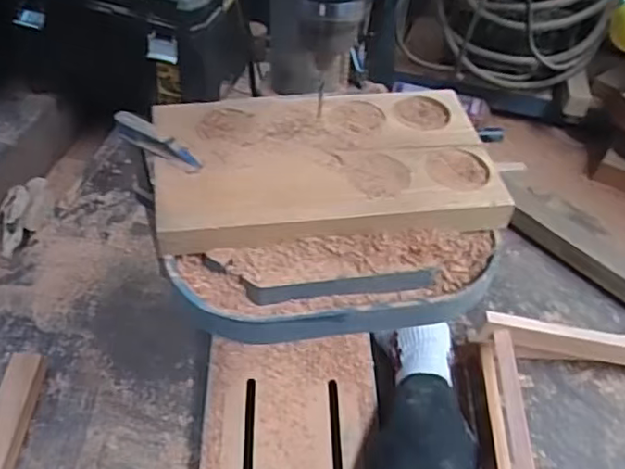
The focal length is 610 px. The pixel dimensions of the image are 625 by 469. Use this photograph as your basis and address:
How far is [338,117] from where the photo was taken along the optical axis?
0.519m

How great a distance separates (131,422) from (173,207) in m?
0.535

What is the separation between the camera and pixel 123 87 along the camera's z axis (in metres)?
1.319

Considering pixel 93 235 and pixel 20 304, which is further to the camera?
pixel 93 235

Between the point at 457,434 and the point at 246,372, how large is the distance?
293 millimetres

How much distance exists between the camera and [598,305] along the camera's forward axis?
1.071 meters

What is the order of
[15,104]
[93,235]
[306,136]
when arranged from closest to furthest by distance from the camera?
1. [306,136]
2. [93,235]
3. [15,104]

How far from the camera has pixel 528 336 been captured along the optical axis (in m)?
0.901

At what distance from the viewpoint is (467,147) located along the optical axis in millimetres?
501

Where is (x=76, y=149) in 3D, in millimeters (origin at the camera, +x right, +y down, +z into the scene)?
(-571, -205, 1458)

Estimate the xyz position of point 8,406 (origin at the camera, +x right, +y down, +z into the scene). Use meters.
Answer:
(-0.414, 0.234, 0.816)

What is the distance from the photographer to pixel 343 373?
0.866 metres

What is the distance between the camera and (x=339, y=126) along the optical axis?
20.00 inches

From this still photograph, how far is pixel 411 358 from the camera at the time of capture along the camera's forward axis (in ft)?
2.775

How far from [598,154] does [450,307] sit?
3.608 feet

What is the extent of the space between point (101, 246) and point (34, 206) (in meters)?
0.252

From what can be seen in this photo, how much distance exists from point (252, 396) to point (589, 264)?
0.650 metres

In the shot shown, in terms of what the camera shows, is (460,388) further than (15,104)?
No

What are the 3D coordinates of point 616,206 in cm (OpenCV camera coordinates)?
(61.7, -5.7, 127.2)

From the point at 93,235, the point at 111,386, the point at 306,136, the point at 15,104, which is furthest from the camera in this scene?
the point at 15,104

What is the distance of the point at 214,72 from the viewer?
1.182 meters

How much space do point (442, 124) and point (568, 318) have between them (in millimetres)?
655

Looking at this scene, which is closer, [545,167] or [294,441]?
[294,441]
